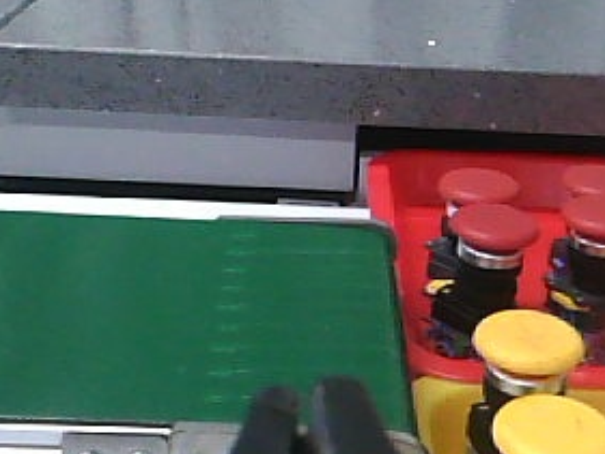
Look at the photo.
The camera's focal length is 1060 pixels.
| sensor-to-surface at (x=558, y=360) distance | 36.1 centimeters |
| farther target (the surface at (x=87, y=437), the surface at (x=205, y=175)) | the surface at (x=205, y=175) |
| sensor-to-surface at (x=78, y=394) distance | 34.2 centimeters |
| the surface at (x=18, y=136) observed depth | 64.3 centimeters |
| the surface at (x=93, y=95) compared to the surface at (x=580, y=175), nearer | the surface at (x=580, y=175) |
| estimated 3D distance, the surface at (x=93, y=95) to the surface at (x=558, y=360) | 35.5 centimeters |
| estimated 3D distance, the surface at (x=205, y=175) to the surface at (x=18, y=136) | 11.6 centimeters |
